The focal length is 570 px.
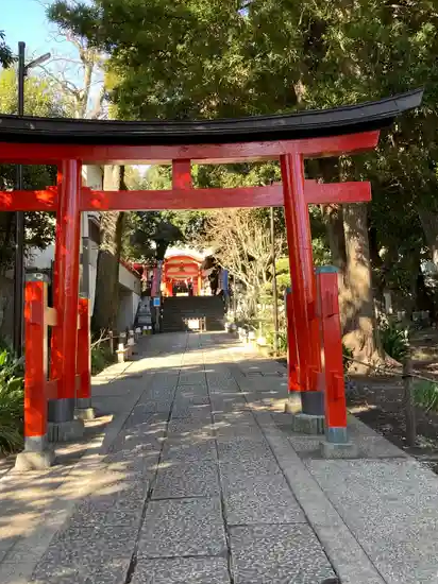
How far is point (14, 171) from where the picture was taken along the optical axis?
629 inches

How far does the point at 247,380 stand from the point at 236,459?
630 centimetres

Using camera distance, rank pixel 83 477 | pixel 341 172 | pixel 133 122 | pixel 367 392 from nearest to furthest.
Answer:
pixel 83 477
pixel 133 122
pixel 367 392
pixel 341 172

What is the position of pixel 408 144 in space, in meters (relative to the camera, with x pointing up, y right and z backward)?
(3.50, 4.50, -13.62)

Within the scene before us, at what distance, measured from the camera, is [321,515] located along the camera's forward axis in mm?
4545

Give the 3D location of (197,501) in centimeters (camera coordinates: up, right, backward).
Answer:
(-180, -19, -489)

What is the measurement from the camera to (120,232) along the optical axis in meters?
17.0

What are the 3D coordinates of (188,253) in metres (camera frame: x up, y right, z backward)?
(3.34, -2.62, -48.81)

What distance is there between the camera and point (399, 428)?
26.0 ft

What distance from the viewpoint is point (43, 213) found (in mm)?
18526

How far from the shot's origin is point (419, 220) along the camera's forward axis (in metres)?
17.6

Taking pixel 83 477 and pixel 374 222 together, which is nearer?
pixel 83 477

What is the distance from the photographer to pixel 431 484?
17.3 ft

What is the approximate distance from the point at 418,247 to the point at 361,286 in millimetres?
11006

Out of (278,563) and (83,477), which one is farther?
(83,477)

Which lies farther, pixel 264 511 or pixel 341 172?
pixel 341 172

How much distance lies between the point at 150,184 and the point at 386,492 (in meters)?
37.3

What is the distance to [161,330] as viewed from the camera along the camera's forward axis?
33.5 meters

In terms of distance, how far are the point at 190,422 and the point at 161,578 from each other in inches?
185

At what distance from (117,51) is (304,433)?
975 centimetres

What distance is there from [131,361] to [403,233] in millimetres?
9966

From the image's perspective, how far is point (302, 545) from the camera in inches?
157

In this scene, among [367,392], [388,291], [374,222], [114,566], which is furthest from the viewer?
[388,291]
